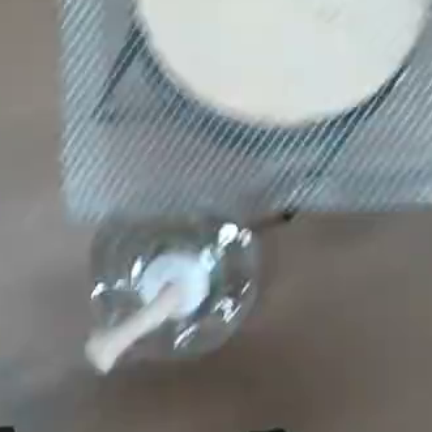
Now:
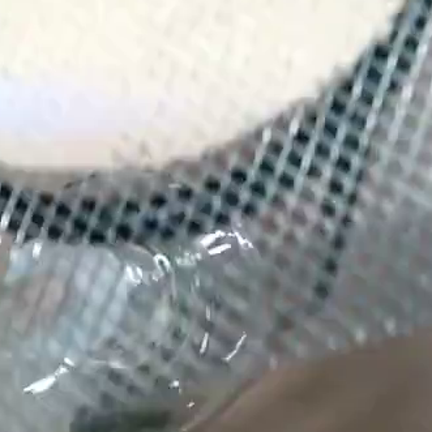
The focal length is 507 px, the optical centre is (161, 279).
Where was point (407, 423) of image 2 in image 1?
[318, 304]
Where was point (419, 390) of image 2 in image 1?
[331, 286]
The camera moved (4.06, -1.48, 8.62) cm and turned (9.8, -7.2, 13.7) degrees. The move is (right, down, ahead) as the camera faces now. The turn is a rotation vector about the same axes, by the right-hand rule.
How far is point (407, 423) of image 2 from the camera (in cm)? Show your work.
In image 1: (318, 304)
Lens distortion: small
Corrected for the turn = (318, 304) rotated by (-9.8, 7.2, -13.7) degrees = (406, 346)
Parallax in y = 346 − 423 = -77 px
Pixels from centre = 346 − 279 = 67 px
Depth = (focal length × move down − pixels from centre × move ahead) / parallax = (507 × (-1.48) − 67 × 8.62) / (-77) = (-750.36 − 577.54) / (-77) = -1327.9 / (-77) = 17.2 cm
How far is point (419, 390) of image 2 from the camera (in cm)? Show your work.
In image 1: (331, 286)
Lens distortion: small
Corrected for the turn = (331, 286) rotated by (-9.8, 7.2, -13.7) degrees = (414, 324)
Parallax in y = 324 − 390 = -66 px
Pixels from centre = 324 − 279 = 45 px
Depth = (focal length × move down − pixels from centre × move ahead) / parallax = (507 × (-1.48) − 45 × 8.62) / (-66) = (-750.36 − 387.9) / (-66) = -1138.26 / (-66) = 17.2 cm
